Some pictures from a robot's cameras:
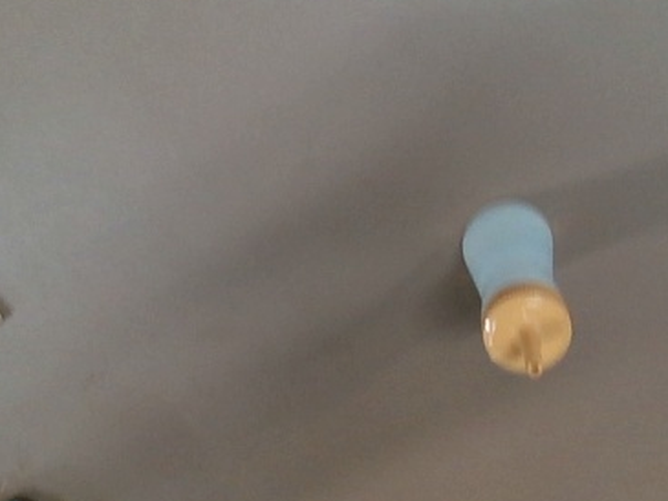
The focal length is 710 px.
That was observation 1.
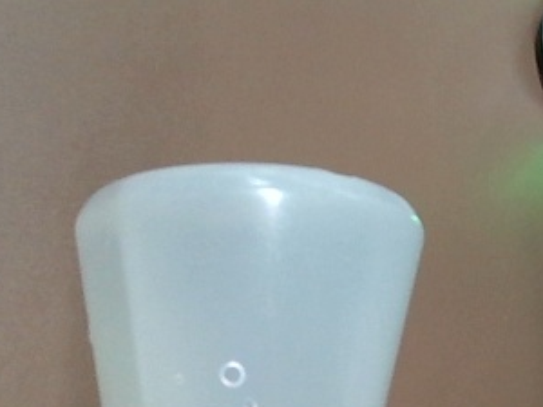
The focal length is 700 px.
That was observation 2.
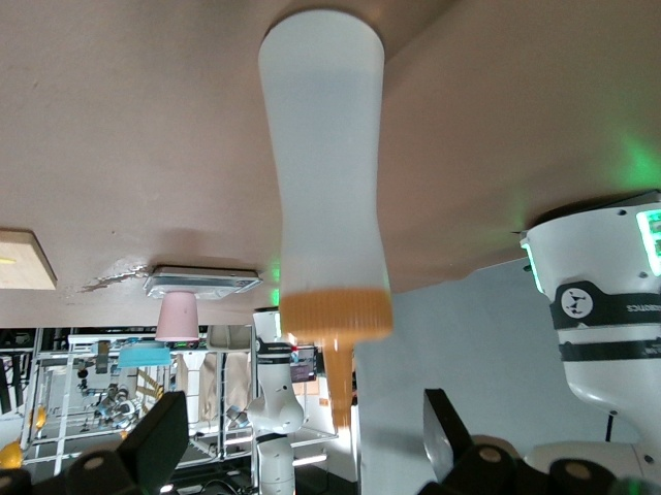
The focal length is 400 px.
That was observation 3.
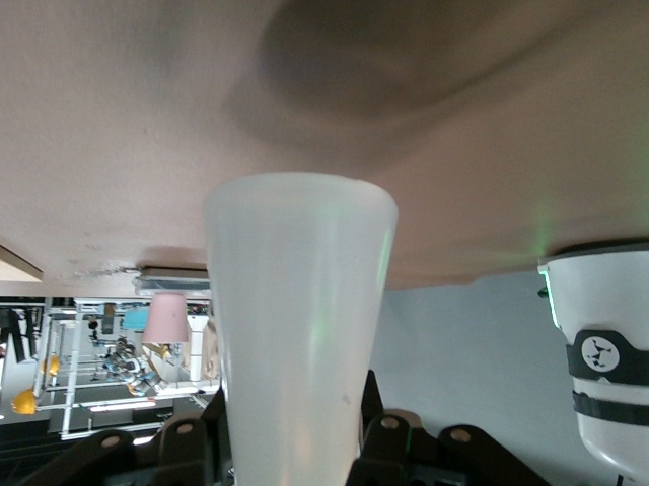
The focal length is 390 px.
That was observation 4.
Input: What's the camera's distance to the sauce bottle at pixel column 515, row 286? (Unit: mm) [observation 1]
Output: 431 mm, roughly.
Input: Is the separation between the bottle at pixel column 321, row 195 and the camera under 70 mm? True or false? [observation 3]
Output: false
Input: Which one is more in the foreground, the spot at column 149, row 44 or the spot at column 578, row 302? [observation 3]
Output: I'd say the spot at column 149, row 44.
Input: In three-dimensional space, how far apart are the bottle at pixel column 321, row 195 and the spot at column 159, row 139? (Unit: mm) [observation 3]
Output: Just about 185 mm.
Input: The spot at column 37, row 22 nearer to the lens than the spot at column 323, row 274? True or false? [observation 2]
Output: false
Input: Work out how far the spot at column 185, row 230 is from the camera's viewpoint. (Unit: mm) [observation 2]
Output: Close to 115 mm.
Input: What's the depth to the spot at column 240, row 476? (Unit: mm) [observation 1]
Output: I'd estimate 688 mm.
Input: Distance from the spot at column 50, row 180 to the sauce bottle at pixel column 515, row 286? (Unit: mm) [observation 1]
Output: Straight line: 396 mm.
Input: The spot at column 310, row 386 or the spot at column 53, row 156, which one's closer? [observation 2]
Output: The nearer one is the spot at column 310, row 386.
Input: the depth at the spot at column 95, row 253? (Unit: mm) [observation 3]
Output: The depth is 603 mm.
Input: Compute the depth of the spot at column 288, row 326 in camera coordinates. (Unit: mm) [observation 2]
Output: Roughly 113 mm.
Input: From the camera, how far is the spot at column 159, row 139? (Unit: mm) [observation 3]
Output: I'd estimate 304 mm.
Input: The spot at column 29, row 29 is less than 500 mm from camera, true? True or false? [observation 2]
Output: true
